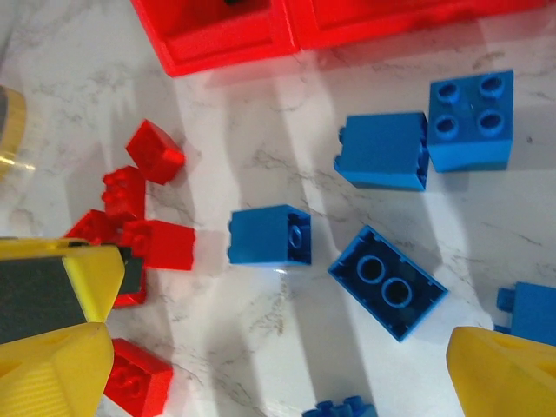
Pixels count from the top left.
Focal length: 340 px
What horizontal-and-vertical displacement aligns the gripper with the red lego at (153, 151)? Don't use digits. ten centimetres left, zero centimetres up
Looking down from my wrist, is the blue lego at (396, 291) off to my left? nope
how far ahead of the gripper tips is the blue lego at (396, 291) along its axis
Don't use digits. six centimetres
